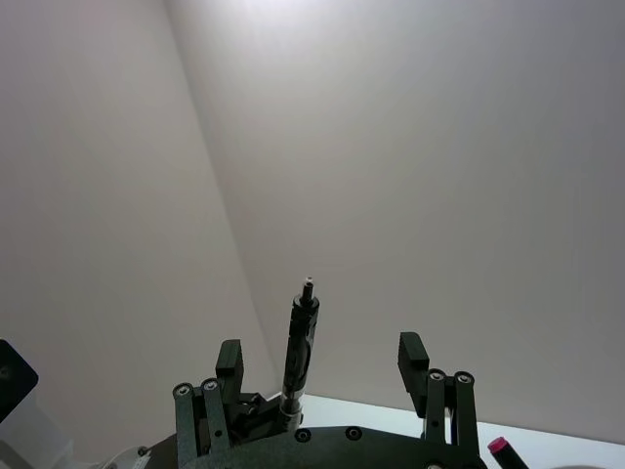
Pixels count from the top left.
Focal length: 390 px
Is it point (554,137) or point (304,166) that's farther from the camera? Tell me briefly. Point (304,166) is the more distant one.
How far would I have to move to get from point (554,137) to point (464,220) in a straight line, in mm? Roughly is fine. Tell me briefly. Looks like 145 mm.
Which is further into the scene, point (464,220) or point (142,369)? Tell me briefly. Point (142,369) sits farther back.
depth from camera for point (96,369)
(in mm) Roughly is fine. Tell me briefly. Roughly 693 mm.
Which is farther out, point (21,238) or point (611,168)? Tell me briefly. It's point (21,238).
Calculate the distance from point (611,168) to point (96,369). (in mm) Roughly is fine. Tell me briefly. My estimate is 820 mm.
